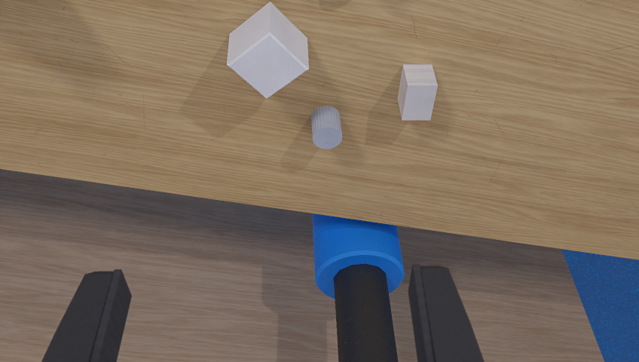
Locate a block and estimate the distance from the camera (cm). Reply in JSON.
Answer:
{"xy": [267, 50], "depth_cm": 39.8}

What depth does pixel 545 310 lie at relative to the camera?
882 millimetres

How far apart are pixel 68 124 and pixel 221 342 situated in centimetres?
33.6

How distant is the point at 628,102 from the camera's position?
0.495m

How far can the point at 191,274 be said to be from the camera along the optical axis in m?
0.765

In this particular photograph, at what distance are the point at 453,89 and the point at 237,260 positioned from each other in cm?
41.9

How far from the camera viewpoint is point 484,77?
1.541ft

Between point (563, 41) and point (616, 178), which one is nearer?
point (563, 41)

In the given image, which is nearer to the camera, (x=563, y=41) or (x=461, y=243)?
(x=563, y=41)

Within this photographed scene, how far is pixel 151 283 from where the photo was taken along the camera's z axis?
2.437ft

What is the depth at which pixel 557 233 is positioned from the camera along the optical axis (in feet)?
2.022

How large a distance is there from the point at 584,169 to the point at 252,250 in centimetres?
43.0

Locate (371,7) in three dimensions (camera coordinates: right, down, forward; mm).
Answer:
(35, -118, 421)

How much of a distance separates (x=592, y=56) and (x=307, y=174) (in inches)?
9.56

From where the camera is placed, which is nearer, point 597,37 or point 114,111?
point 597,37

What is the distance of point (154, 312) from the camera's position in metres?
0.718

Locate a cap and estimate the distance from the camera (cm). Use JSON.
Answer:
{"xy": [326, 127], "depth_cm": 46.6}

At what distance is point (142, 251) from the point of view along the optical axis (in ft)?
2.522

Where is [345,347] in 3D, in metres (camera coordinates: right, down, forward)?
(0.023, 0.146, 0.548)
